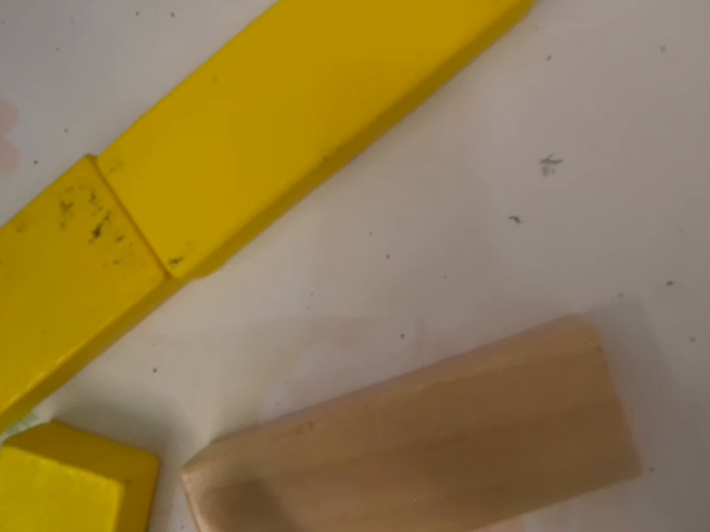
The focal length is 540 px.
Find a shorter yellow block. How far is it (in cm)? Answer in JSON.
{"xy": [75, 485], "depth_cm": 11.7}
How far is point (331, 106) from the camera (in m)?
0.112
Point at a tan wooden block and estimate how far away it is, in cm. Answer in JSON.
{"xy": [481, 438], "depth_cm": 10.8}
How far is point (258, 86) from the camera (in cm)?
11.4
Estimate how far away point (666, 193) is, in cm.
12.2
